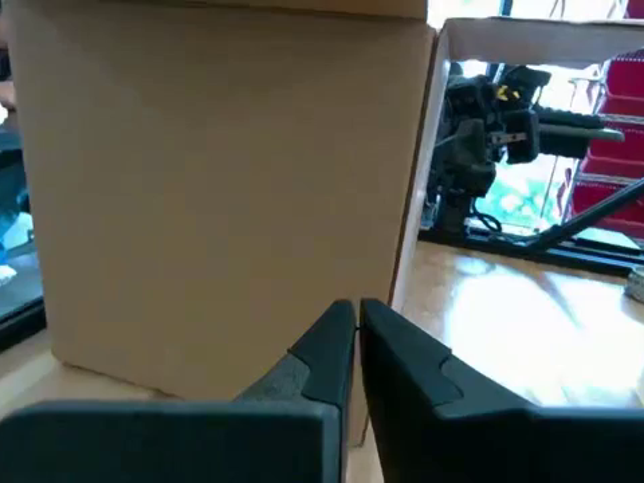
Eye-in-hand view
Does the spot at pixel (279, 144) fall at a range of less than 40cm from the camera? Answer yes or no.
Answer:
yes
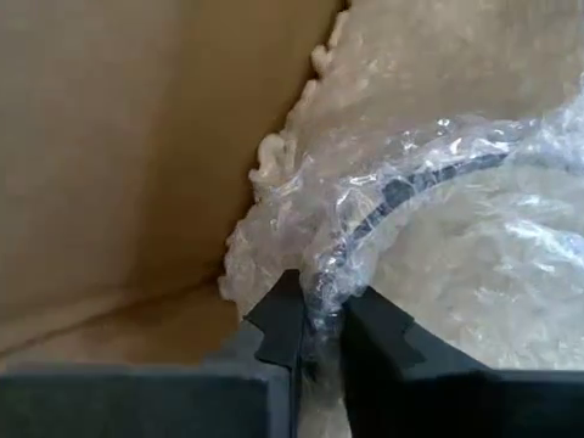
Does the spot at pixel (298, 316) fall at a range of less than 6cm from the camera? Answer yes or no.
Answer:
no
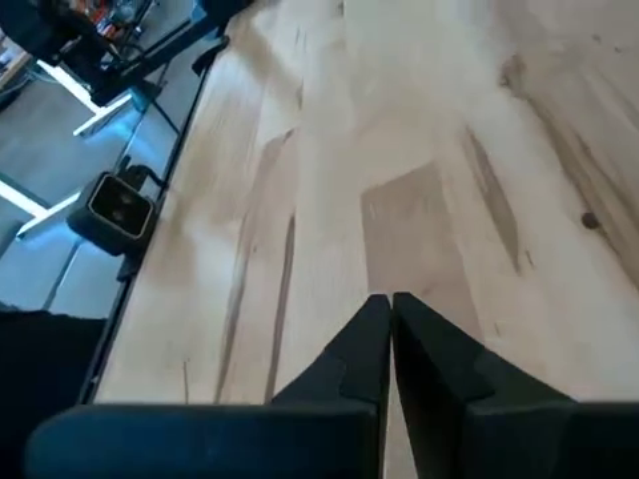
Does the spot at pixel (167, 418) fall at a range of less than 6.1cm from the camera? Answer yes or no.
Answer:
yes
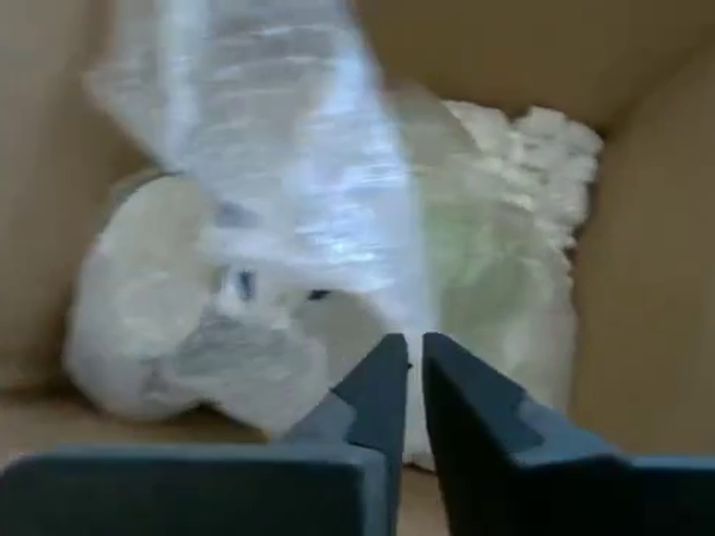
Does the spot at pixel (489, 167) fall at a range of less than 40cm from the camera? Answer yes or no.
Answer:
yes
